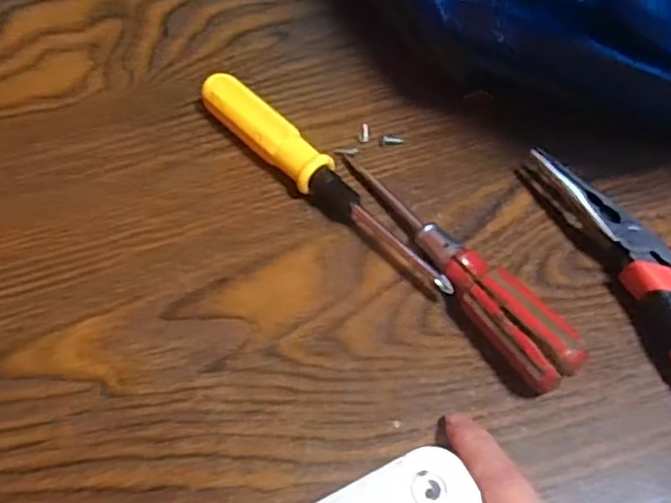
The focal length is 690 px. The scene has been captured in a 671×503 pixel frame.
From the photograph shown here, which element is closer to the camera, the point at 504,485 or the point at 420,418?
the point at 504,485

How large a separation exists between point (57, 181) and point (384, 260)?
165 millimetres

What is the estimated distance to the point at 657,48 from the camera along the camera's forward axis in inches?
11.22

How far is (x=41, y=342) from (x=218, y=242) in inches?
3.34

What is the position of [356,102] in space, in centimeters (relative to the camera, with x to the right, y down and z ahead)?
(1.1, -7.5, 34.7)

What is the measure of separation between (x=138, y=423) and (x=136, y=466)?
1.7 centimetres

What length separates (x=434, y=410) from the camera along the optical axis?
27.0cm

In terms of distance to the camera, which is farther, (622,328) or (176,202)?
(176,202)

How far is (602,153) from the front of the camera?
0.339m

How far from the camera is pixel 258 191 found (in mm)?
324

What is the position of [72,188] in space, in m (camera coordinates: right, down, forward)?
(-0.128, -0.031, 0.333)

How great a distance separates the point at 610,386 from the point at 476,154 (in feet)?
0.408

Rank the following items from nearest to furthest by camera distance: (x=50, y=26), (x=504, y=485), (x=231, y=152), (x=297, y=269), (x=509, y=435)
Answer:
(x=504, y=485) < (x=509, y=435) < (x=297, y=269) < (x=231, y=152) < (x=50, y=26)

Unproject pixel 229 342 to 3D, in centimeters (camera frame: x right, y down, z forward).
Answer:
(-4.4, 3.8, 28.5)

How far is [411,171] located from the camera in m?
0.328

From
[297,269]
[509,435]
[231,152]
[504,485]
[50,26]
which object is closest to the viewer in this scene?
[504,485]

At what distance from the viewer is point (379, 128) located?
1.109ft

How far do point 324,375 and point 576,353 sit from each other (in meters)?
0.097

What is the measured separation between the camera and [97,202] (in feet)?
1.078

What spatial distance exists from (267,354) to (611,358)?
0.139 m

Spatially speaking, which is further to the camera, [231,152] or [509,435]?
[231,152]

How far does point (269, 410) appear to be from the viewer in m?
0.272

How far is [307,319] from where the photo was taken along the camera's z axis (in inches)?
11.39
